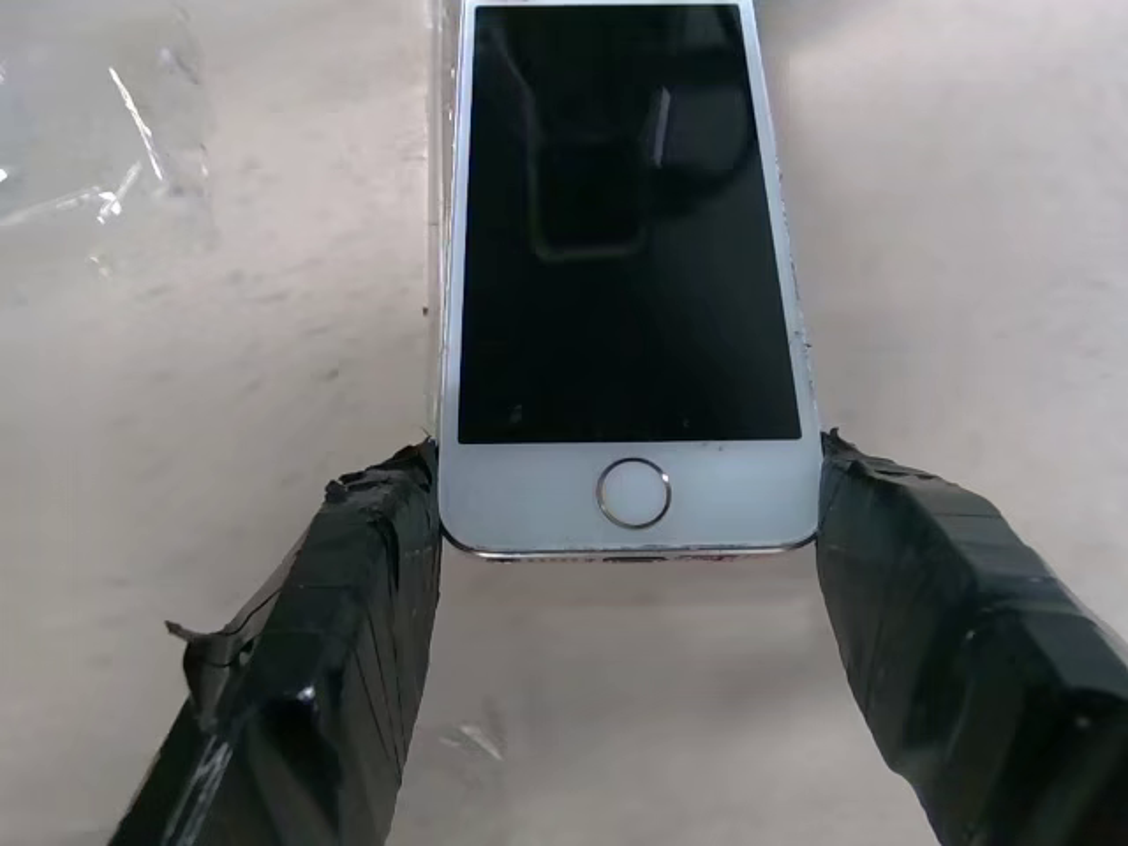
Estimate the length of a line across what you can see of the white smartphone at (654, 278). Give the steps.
Real span ≈ 5.2 cm
Edges: (448, 278), (792, 278)
Apparent span = 792 - 448 = 344 px
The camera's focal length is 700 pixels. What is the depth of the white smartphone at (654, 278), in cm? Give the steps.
Depth = focal length * real span / apparent span = 700 * 5.2 / 344 = 10.6 cm
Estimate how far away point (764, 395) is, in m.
0.099
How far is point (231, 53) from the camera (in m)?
0.146
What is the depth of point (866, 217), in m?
0.136
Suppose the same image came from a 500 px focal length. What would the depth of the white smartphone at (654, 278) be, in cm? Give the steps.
Depth = focal length * real span / apparent span = 500 * 5.2 / 344 = 7.6 cm
